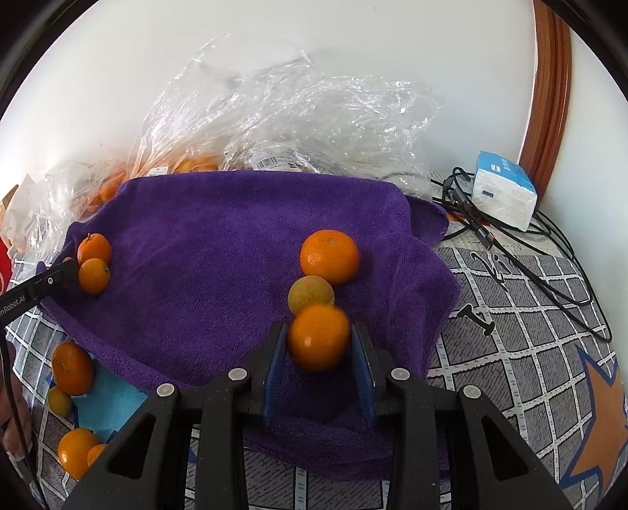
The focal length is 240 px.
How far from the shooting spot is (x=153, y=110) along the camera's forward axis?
0.245 m

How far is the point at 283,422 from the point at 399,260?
111 mm

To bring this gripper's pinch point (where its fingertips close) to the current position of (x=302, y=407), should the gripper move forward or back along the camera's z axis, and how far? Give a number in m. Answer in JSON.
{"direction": "back", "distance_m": 0.021}

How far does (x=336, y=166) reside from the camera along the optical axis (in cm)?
24.0

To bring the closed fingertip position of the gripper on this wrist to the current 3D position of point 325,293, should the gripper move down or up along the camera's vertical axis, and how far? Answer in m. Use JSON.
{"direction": "up", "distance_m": 0.022}

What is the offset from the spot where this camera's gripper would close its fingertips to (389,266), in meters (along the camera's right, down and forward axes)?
(0.045, -0.037, 0.024)

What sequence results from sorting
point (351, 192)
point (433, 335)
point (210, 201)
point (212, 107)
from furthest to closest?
point (212, 107), point (210, 201), point (351, 192), point (433, 335)

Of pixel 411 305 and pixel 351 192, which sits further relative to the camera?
pixel 351 192

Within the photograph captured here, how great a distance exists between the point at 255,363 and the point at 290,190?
6.98 inches

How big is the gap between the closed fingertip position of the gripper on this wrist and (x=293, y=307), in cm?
2.2

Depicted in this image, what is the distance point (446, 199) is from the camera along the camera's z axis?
27.1 cm

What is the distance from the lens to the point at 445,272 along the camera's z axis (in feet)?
0.425

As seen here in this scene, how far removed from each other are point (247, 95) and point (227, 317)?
0.292 m

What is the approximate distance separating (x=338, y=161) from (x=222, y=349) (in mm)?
228

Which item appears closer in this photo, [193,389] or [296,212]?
[193,389]

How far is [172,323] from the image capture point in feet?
0.459

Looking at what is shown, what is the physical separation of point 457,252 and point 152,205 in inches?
13.10

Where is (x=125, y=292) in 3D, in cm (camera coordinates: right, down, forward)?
(-16.2, 2.1, 15.5)

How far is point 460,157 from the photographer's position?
1.112ft

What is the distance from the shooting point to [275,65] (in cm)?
24.8

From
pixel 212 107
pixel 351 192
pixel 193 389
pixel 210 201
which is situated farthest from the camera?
pixel 212 107

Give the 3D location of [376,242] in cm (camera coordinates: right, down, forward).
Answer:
(4.4, -1.9, 18.3)

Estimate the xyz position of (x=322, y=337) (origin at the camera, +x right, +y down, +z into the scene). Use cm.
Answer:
(0.1, 3.1, 10.4)

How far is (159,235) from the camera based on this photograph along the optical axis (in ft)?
0.674

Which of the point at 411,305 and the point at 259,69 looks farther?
the point at 259,69

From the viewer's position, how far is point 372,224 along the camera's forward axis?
0.204 metres

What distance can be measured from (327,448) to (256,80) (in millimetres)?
380
